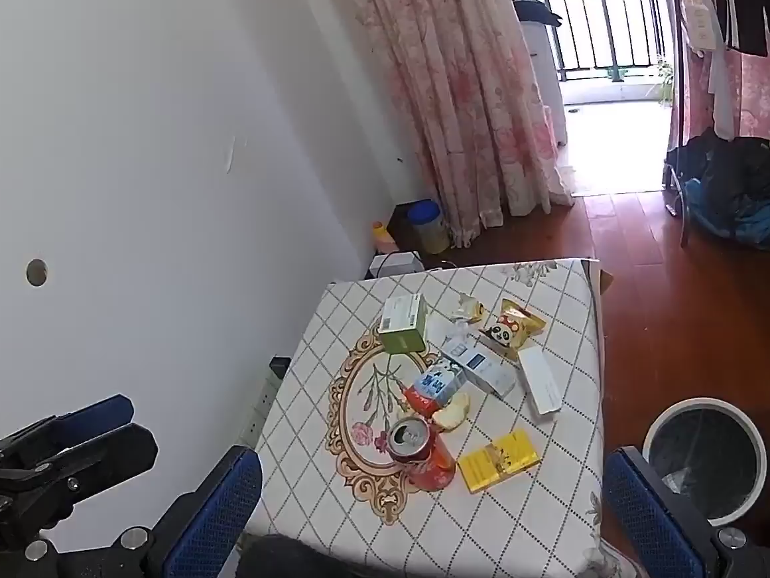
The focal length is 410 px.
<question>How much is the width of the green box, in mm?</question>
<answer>78 millimeters</answer>
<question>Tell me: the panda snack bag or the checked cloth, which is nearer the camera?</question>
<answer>The checked cloth</answer>
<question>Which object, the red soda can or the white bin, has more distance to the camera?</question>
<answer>The white bin</answer>
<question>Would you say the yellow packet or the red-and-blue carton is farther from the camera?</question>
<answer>The red-and-blue carton</answer>
